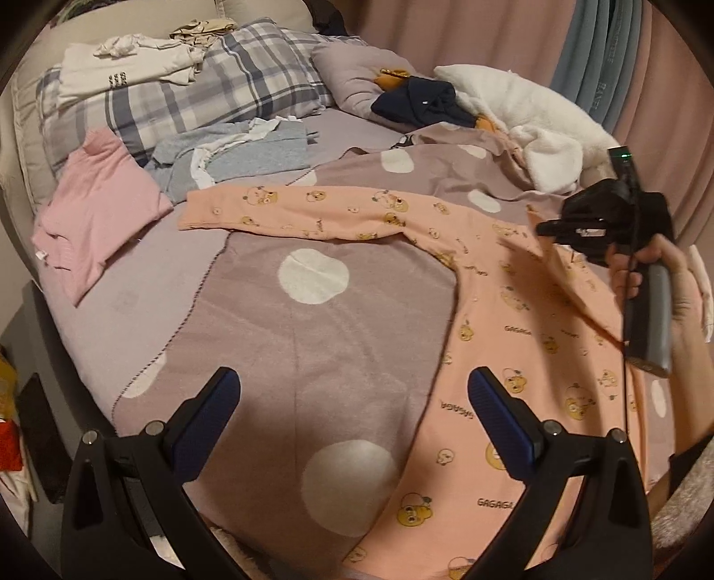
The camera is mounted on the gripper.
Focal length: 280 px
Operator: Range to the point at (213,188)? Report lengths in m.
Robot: 0.311 meters, roughly.
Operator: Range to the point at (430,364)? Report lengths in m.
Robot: 0.206 meters, roughly.
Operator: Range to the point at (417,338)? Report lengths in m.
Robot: 0.221 meters, roughly.
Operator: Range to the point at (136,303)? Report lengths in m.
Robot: 0.194 meters, roughly.
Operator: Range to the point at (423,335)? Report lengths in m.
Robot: 0.224 meters, roughly.
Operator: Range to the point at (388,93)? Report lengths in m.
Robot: 0.566 meters, roughly.
